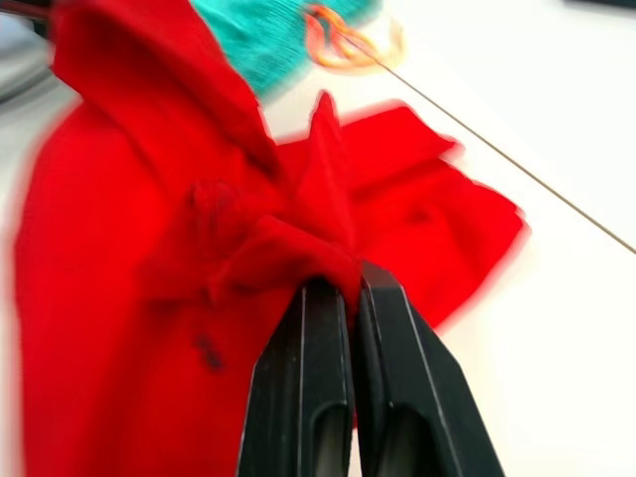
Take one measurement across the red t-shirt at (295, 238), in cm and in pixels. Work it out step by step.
True span: about 24.1 cm
Opposite edges: (16, 238), (514, 238)
Span in pixels = 514 - 16 = 498 px
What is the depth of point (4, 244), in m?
0.215
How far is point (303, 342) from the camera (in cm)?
6.4
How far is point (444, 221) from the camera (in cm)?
19.9
